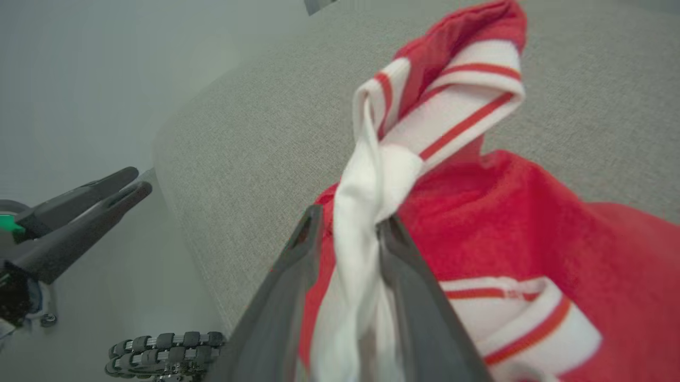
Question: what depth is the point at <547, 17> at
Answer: Its depth is about 24.7 cm.

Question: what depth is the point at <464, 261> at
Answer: Its depth is about 13.8 cm.

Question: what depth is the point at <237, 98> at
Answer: Its depth is about 33.0 cm.

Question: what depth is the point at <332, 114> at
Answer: Its depth is about 24.9 cm.

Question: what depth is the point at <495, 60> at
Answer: Its depth is about 8.7 cm.

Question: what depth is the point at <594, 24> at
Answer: Its depth is about 22.6 cm.

